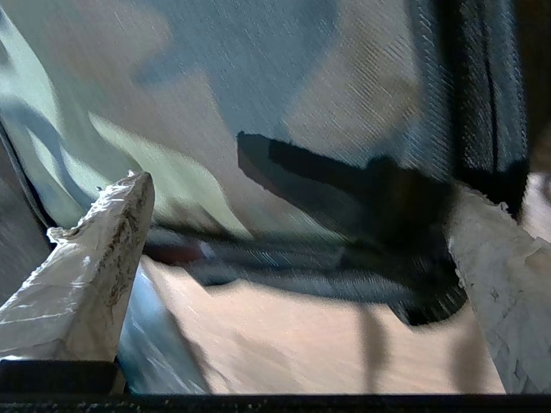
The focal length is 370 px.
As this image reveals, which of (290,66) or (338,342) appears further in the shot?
(338,342)

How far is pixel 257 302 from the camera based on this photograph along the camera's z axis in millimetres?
478

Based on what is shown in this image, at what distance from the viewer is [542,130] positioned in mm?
232

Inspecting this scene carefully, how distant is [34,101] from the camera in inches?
8.51

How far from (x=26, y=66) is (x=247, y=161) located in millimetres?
152

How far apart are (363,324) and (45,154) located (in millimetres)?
320

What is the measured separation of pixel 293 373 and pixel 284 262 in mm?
369

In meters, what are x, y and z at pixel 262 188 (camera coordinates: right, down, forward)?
(-0.006, -0.008, 0.161)

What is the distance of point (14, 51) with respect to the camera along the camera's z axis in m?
0.21

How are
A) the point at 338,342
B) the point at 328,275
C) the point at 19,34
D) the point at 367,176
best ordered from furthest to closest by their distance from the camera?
the point at 338,342 → the point at 19,34 → the point at 328,275 → the point at 367,176

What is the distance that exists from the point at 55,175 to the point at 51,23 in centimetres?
9.8

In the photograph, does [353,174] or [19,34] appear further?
[19,34]

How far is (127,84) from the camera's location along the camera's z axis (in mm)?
173

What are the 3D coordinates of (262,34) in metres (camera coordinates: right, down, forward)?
(-0.005, -0.062, 0.134)

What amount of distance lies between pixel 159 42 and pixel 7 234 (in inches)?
21.39

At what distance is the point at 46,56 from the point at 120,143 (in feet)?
0.21

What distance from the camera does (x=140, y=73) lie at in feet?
0.56

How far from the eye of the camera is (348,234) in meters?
0.15

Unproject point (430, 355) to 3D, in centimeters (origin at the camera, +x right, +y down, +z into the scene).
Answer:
(14.3, 13.8, 34.5)

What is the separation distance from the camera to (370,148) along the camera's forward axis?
128 mm

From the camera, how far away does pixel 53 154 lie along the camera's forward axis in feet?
0.75

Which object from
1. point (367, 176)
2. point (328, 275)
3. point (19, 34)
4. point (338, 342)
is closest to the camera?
point (367, 176)

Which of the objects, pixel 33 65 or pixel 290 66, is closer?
pixel 290 66
